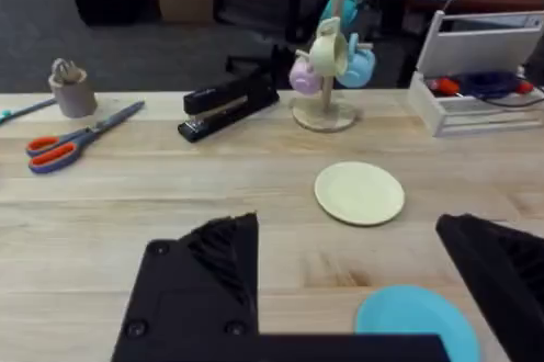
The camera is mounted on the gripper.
Query: What's the camera depth reading for the cream plate at pixel column 360, row 193?
Result: Along the camera's viewing axis, the cream plate at pixel column 360, row 193 is 52.6 cm out.
Query: What's the minimum gripper opening that fits around the cream plate at pixel column 360, row 193?
Result: Measured across, the cream plate at pixel column 360, row 193 comes to 11.4 cm.
Query: Estimate depth: the paler light-blue plate at pixel column 404, row 309.
Result: The paler light-blue plate at pixel column 404, row 309 has a depth from the camera of 40.7 cm.
